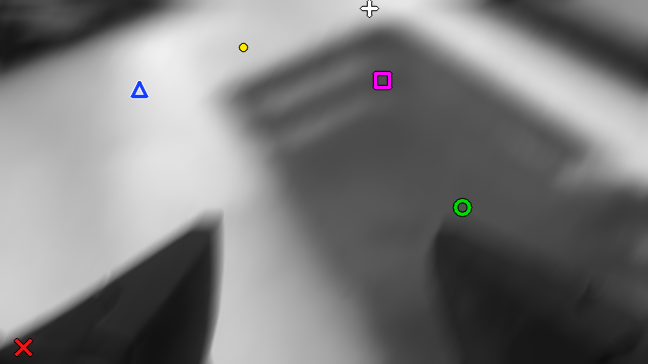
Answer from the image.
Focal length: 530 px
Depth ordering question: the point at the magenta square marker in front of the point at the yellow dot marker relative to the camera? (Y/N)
Y

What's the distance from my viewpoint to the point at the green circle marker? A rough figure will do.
roughly 27 centimeters

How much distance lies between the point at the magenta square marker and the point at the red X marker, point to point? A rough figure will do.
roughly 28 centimeters

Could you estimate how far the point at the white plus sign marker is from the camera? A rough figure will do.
roughly 43 centimeters

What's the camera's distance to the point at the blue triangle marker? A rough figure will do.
roughly 41 centimeters

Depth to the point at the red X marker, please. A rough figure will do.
roughly 5 centimeters

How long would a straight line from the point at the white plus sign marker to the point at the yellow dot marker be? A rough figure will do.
roughly 11 centimeters

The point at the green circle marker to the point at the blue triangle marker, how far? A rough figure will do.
roughly 28 centimeters

